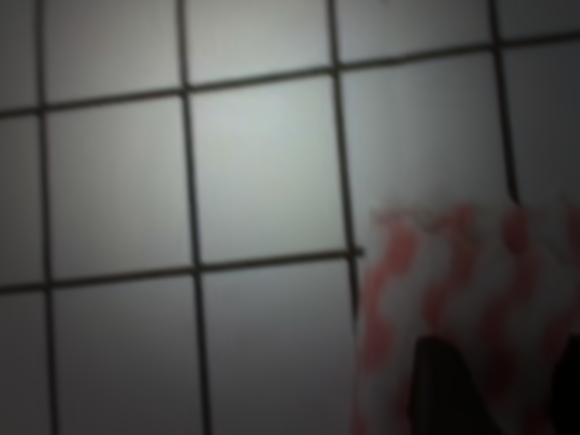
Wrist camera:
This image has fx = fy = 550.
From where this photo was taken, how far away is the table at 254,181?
14.1 centimetres.
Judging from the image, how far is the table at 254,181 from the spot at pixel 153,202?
2.7 centimetres.
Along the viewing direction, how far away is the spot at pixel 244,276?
13.9 centimetres.
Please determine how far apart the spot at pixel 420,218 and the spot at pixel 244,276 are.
4.6 centimetres.
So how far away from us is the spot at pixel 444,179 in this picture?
13.6 centimetres.
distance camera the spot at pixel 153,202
14.3 centimetres.
